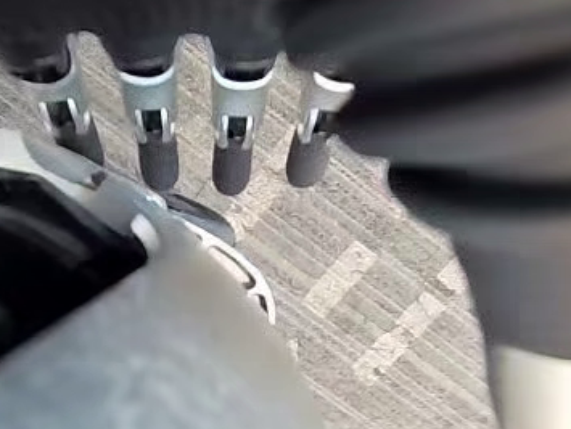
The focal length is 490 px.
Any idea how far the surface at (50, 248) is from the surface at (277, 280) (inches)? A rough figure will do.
23 in
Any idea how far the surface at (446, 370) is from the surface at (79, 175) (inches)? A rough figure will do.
27 in
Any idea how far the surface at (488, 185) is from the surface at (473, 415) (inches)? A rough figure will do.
29 in
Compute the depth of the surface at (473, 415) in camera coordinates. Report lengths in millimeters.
703 mm
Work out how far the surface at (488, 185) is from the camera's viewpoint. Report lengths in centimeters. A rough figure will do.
8 cm
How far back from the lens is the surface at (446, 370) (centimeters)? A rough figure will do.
69 cm
